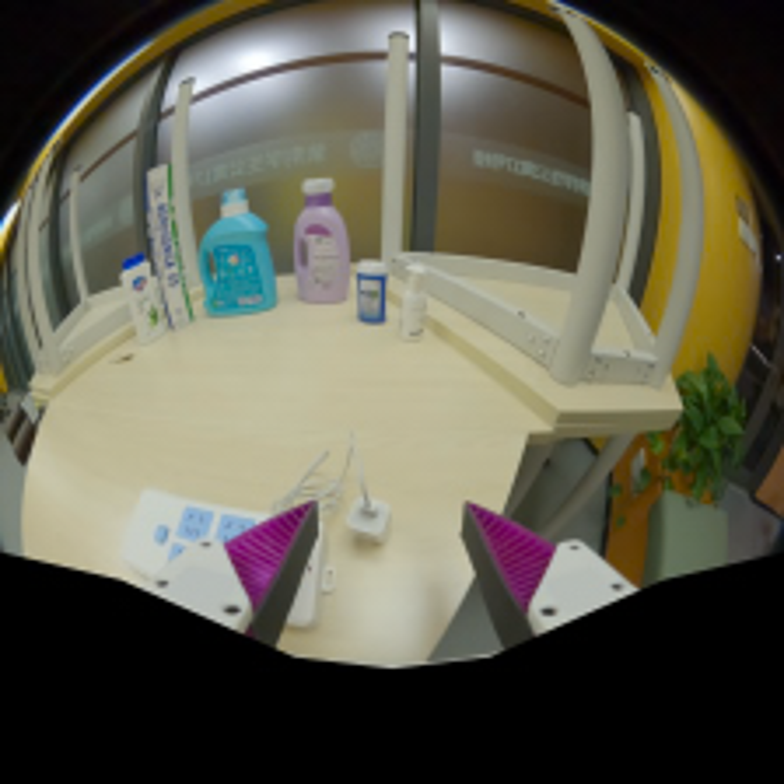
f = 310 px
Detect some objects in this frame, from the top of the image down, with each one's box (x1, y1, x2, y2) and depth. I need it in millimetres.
1. toothpaste box: [147, 164, 192, 329]; 478 mm
2. purple detergent bottle: [294, 178, 350, 304]; 539 mm
3. blue detergent bottle: [200, 189, 276, 315]; 535 mm
4. blue plastic jar: [357, 259, 388, 322]; 506 mm
5. white pump bottle: [399, 266, 427, 343]; 470 mm
6. white power plug: [346, 448, 392, 542]; 241 mm
7. white power strip: [122, 490, 332, 626]; 196 mm

